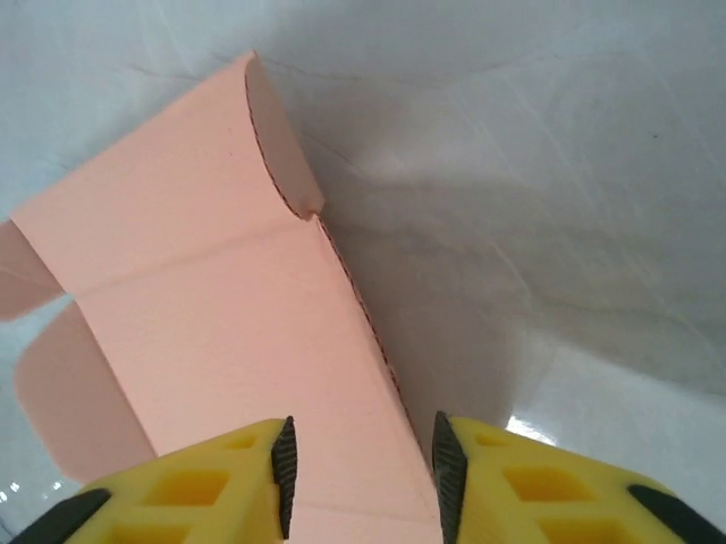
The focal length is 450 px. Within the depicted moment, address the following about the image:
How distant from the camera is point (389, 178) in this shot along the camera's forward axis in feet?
0.393

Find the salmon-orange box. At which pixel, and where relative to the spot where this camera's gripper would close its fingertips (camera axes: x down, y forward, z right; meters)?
(204, 295), offset (-0.028, 0.062, -0.055)

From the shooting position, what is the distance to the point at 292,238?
0.127 metres

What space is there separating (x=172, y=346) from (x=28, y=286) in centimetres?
7.8

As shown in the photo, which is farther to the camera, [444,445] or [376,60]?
[376,60]

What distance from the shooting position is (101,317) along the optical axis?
0.190 metres

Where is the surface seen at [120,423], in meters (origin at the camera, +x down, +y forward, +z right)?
(0.069, 0.203, -0.109)

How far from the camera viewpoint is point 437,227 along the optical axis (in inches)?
4.60

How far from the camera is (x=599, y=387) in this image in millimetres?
106

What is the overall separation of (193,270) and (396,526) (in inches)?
4.34

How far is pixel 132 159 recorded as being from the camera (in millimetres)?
136

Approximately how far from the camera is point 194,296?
158 mm

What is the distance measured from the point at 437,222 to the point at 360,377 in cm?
5.4

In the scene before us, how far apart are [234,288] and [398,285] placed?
0.185ft

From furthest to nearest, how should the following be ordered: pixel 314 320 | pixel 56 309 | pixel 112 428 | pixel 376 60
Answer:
pixel 56 309, pixel 112 428, pixel 314 320, pixel 376 60

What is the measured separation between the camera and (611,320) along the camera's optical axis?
0.333ft

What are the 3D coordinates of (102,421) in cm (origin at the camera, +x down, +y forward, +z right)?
(6.7, 20.2, -11.7)

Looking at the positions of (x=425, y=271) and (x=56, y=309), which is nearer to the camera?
(x=425, y=271)
